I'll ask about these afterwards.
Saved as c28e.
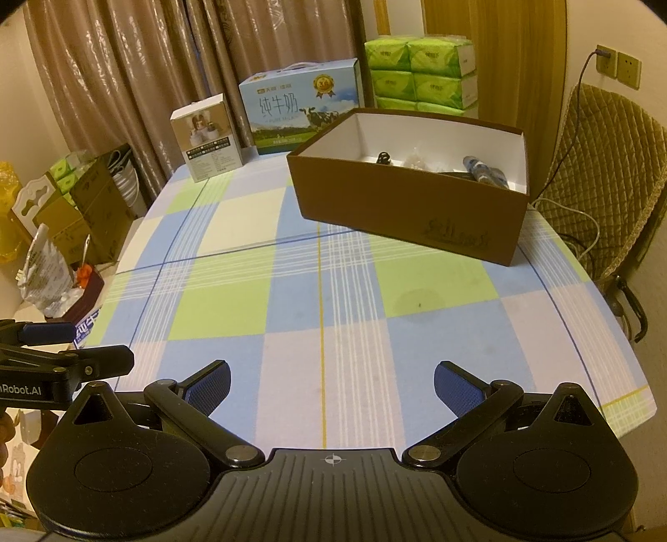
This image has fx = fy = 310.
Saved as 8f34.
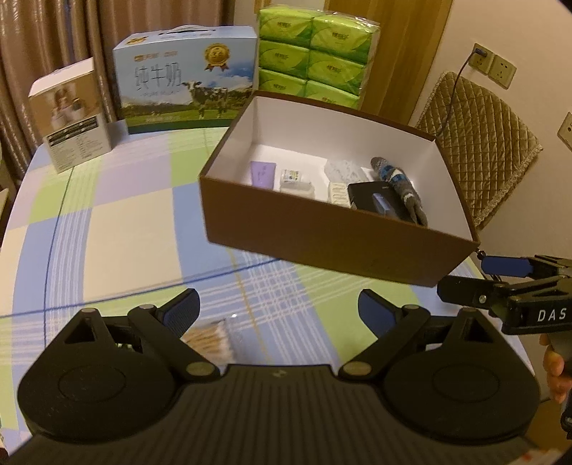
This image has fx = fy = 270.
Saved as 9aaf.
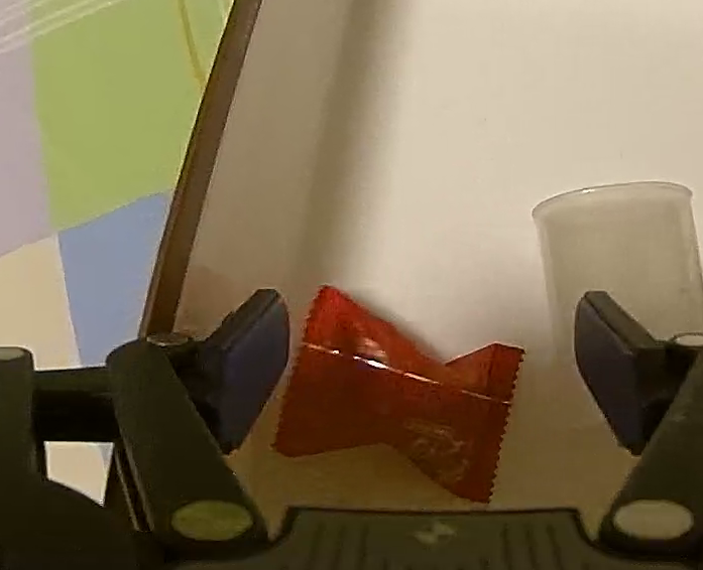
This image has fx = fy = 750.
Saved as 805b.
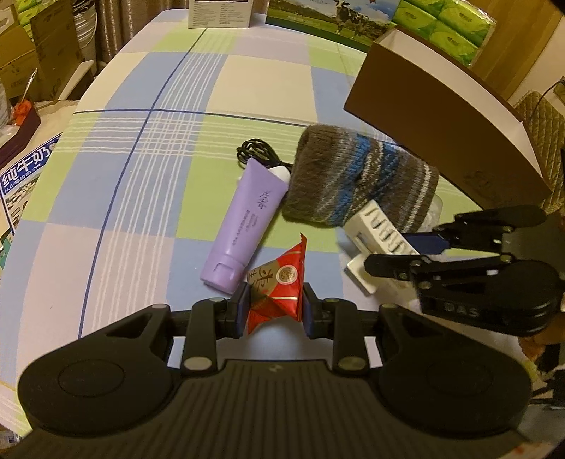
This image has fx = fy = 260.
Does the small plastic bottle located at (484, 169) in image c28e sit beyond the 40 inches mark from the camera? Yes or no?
no
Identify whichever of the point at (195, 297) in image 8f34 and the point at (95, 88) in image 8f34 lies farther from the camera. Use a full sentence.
Checking the point at (195, 297) in image 8f34 against the point at (95, 88) in image 8f34, the farther from the camera turns out to be the point at (95, 88) in image 8f34.
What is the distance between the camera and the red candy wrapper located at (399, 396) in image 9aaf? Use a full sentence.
The scene depth at the red candy wrapper located at (399, 396) in image 9aaf is 8.5 inches.
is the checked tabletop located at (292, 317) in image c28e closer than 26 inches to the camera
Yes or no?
yes
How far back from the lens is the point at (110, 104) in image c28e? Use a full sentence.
The point at (110, 104) in image c28e lies at roughly 45.6 inches from the camera.
